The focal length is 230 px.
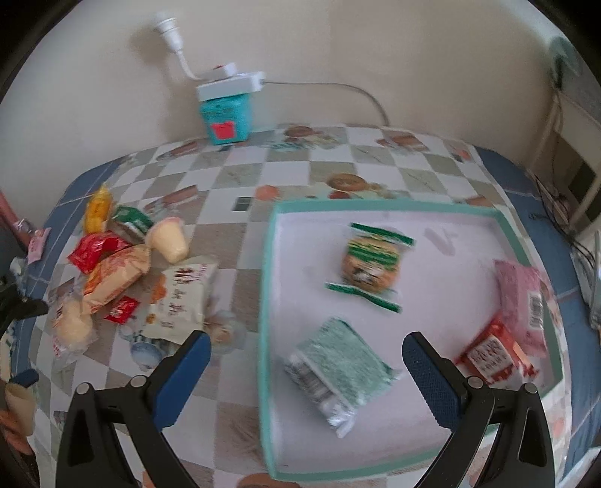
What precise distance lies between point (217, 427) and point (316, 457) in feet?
0.256

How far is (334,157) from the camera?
1.048ft

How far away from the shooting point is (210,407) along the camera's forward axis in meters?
0.147

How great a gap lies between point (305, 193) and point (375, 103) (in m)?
0.276

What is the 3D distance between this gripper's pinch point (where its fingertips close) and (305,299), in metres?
0.066

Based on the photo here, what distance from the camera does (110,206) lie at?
0.255 metres

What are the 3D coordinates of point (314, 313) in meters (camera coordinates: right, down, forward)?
(0.009, 0.040, 0.187)

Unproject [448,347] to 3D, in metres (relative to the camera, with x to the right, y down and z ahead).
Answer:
(0.125, 0.071, 0.163)

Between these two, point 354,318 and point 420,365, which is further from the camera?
point 354,318

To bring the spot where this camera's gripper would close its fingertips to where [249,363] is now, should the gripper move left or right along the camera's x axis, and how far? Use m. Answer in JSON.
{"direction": "left", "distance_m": 0.044}

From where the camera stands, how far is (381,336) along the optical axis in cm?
17.4

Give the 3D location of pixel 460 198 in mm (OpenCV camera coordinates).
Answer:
(227, -97, 270)

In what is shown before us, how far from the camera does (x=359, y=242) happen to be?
20.0 centimetres

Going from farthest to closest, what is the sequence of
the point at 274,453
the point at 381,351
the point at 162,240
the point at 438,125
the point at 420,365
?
1. the point at 438,125
2. the point at 162,240
3. the point at 381,351
4. the point at 274,453
5. the point at 420,365

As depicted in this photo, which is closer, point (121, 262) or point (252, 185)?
point (121, 262)

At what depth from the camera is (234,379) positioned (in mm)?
160

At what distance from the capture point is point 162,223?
20.3cm

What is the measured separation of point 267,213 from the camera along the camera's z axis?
25.6 centimetres

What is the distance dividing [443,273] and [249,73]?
416mm

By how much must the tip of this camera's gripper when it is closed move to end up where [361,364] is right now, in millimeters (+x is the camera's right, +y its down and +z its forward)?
(36, 28, 7)

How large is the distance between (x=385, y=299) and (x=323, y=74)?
393mm

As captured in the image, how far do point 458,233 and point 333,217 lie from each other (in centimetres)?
15.7

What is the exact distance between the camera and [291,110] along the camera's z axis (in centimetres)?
37.5

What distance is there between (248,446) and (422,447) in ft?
0.442

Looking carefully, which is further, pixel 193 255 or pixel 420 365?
pixel 193 255

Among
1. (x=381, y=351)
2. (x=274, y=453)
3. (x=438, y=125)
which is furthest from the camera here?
(x=438, y=125)

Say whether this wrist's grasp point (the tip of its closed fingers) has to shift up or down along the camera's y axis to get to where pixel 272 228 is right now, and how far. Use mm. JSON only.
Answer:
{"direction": "up", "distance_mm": 69}
